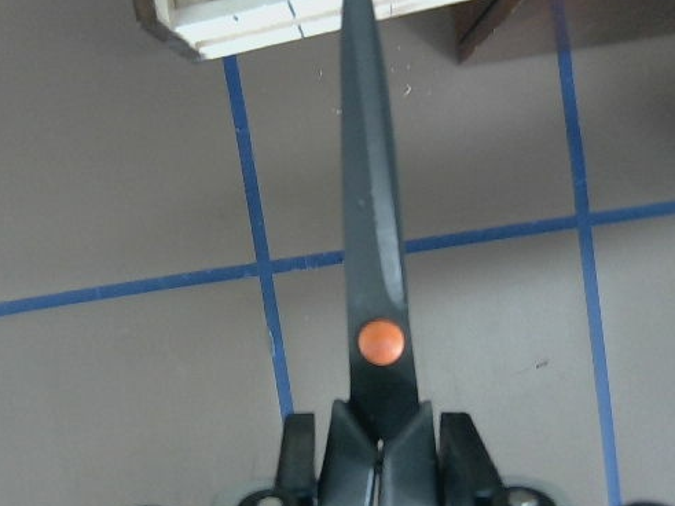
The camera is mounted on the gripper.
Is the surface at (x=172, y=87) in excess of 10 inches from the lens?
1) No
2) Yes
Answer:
2
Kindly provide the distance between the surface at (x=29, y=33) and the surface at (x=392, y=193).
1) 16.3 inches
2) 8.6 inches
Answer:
1
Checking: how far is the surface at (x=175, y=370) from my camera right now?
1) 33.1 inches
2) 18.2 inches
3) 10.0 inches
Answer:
2
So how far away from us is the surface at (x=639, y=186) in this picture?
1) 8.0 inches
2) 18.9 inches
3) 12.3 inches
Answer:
2
